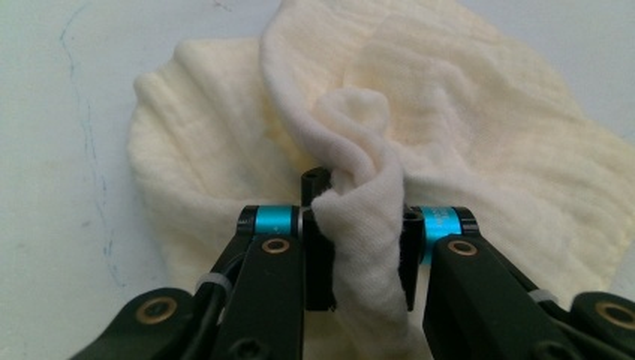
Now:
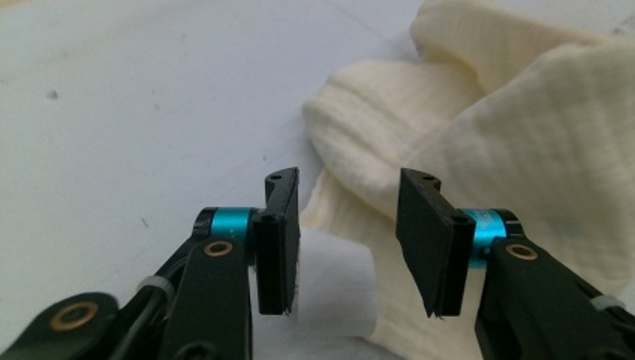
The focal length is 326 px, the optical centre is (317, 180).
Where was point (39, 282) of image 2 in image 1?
hidden
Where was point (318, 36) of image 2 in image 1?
[593, 21]
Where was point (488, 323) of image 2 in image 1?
on the gripper
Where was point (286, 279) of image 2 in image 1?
on the gripper
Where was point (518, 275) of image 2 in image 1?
on the gripper
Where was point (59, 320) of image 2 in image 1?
on the gripper
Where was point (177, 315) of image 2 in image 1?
on the gripper
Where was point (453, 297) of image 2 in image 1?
on the gripper
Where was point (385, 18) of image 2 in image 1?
out of view
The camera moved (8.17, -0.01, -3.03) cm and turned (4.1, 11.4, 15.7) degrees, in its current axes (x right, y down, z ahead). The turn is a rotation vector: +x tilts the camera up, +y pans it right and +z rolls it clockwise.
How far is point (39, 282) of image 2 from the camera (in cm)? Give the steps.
Match in image 1: hidden, so can't triangulate
Depth by eye ≈ 13.6 cm
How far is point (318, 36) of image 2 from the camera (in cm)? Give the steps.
Match in image 1: (593, 21)
Lens distortion: small
Without the rotation = (593, 21) rotated by (-4.1, -11.4, -15.7) degrees = (450, 15)
Disparity in x = 450 − 318 = 132 px
Pixels from centre = 450 − 317 = 133 px
Depth = (focal length × move right − pixels from centre × move ahead) ÷ disparity = (326 × 8.17 − 133 × (-3.03)) ÷ 132 = (2663.42 − (-402.99)) ÷ 132 = 3066.41 ÷ 132 = 23.2 cm
